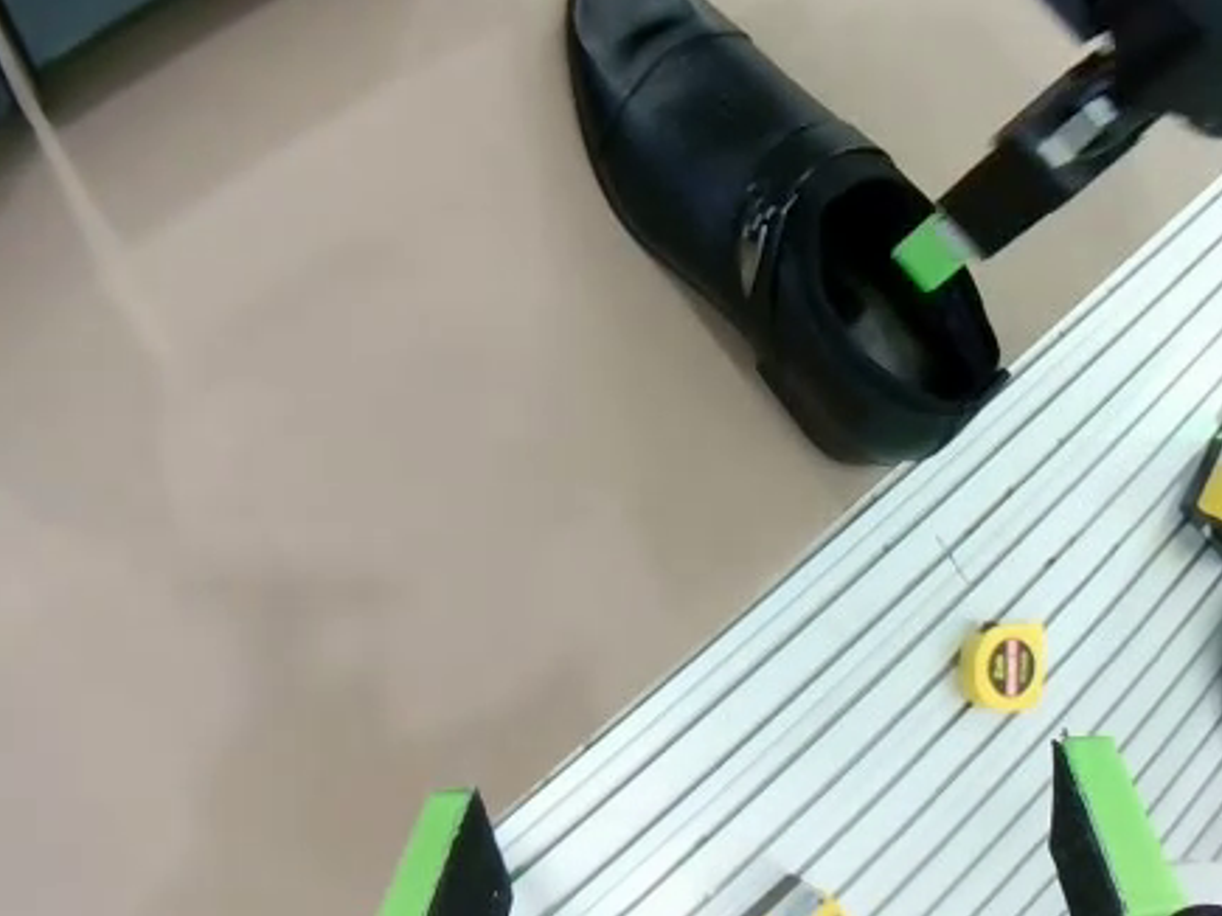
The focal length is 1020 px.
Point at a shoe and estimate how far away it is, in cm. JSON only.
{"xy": [734, 175], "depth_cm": 40.8}
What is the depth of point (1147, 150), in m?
0.60
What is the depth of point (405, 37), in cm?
41.6
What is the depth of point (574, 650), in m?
0.43
